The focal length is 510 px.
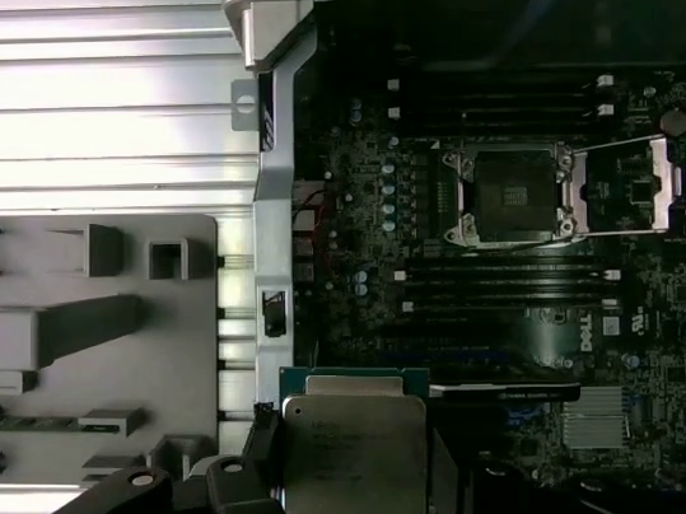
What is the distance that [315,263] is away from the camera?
36.0cm

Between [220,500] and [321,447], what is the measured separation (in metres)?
0.055

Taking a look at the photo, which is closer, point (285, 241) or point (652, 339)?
point (285, 241)

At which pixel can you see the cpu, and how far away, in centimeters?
(354, 458), 14.6 centimeters

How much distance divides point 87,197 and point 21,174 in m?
0.058

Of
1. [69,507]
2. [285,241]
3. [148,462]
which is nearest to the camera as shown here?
[69,507]

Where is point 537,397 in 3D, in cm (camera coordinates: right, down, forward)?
(11.4, 8.3, 30.1)

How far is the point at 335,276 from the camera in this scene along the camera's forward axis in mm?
366

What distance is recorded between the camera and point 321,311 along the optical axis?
36.8cm

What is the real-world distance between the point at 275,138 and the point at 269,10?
0.056 meters

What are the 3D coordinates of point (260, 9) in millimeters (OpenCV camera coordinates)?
(-37, -110, 222)

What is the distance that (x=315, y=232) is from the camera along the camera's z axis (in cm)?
35.4

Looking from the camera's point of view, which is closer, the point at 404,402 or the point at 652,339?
the point at 404,402

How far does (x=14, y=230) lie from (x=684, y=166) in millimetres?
506

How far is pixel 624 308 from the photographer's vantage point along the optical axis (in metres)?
0.370

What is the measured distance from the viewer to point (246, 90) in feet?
0.769

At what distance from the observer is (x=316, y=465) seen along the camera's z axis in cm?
14.6

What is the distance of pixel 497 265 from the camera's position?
1.208ft
